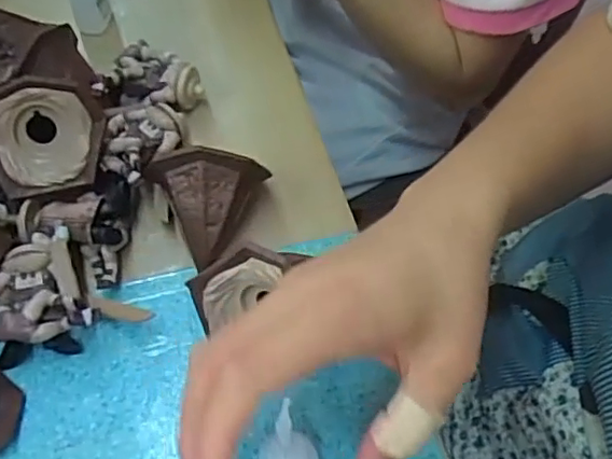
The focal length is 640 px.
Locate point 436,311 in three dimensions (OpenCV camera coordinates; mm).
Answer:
(48, 30, 233)

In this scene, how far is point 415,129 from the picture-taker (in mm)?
680

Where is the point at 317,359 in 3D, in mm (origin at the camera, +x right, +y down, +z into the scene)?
(4, 44, 218)

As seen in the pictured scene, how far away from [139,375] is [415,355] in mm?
154

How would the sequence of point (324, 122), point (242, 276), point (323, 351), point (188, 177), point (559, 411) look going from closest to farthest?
point (323, 351) < point (242, 276) < point (188, 177) < point (559, 411) < point (324, 122)

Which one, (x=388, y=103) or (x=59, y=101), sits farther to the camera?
(x=388, y=103)

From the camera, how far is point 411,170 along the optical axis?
70.8cm

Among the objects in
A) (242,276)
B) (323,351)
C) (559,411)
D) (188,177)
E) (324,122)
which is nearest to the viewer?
(323,351)

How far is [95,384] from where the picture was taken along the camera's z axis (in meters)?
0.320

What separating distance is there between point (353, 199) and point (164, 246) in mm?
367

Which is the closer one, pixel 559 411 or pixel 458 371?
pixel 458 371

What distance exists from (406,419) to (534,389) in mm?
204

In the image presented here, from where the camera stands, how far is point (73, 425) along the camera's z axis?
1.015ft

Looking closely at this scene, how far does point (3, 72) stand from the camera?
0.417 metres

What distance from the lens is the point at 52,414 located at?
0.312 meters

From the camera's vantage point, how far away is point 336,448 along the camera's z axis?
11.84 inches

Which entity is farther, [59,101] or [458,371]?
[59,101]

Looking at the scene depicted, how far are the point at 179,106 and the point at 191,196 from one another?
97 mm

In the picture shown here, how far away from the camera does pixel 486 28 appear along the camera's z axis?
0.464 metres

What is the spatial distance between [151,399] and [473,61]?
0.342m

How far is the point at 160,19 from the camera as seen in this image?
530 millimetres

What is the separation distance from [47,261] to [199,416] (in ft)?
0.521

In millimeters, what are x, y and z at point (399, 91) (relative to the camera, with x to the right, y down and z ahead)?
(95, -141, 654)
